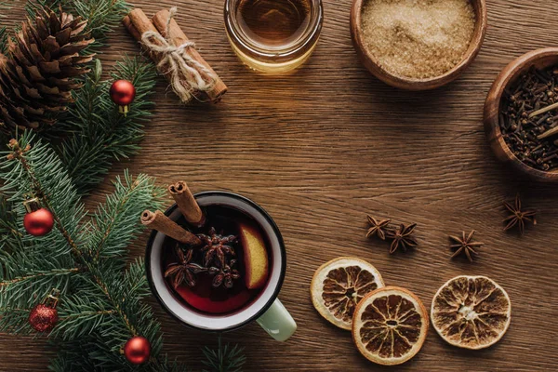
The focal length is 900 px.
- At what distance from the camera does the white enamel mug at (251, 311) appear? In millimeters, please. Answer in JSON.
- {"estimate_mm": 566}
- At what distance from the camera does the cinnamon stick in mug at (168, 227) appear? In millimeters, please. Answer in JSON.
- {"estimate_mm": 533}
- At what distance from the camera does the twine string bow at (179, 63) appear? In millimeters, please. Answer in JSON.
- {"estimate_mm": 597}
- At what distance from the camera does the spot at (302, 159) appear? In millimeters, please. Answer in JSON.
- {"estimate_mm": 623}
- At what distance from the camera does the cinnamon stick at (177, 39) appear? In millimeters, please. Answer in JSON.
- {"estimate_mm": 607}
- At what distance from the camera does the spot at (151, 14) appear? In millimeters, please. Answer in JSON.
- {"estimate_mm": 619}
